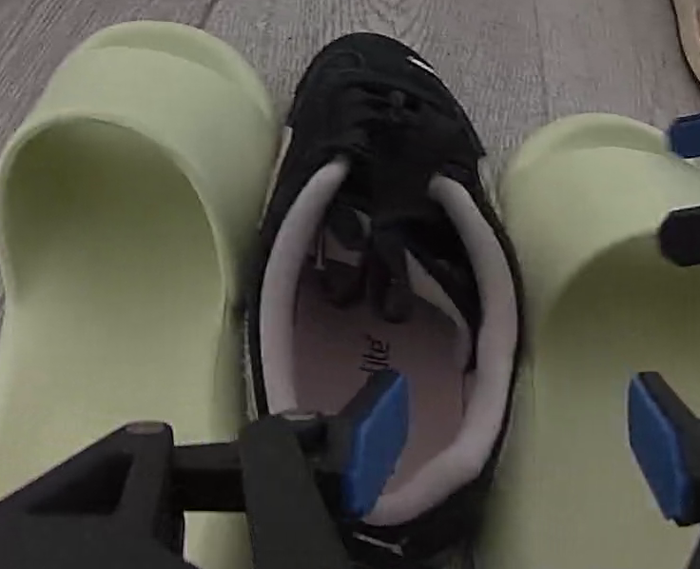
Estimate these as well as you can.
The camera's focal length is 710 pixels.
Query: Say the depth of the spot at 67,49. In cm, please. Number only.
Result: 33.6
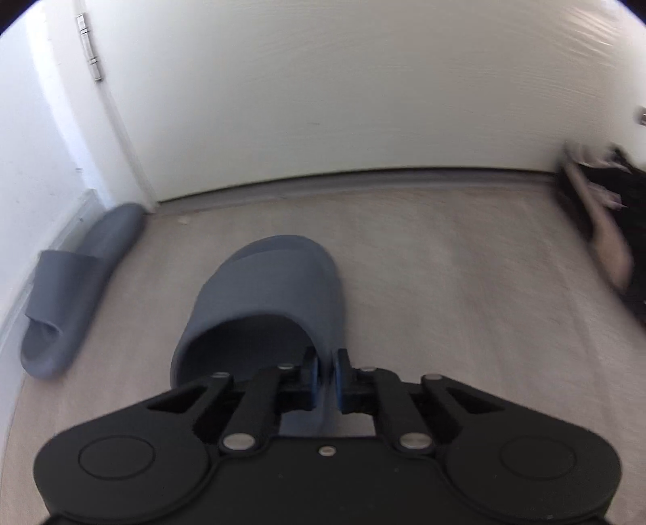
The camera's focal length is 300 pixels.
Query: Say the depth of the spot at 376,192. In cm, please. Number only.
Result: 34.4
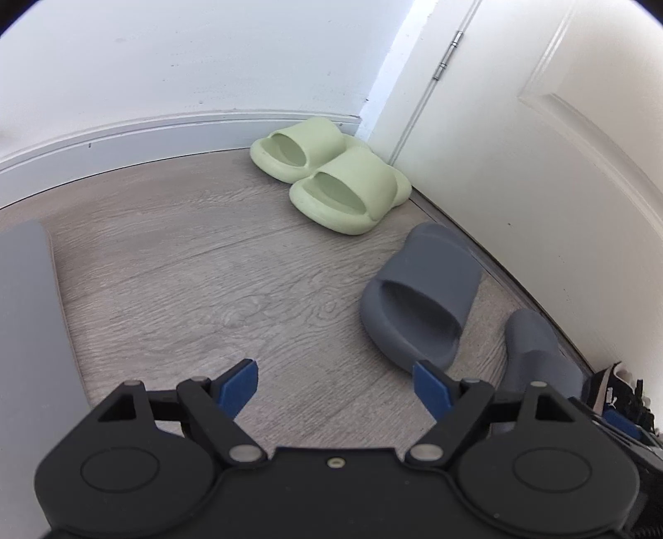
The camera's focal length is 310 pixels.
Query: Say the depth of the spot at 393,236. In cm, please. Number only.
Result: 42.9
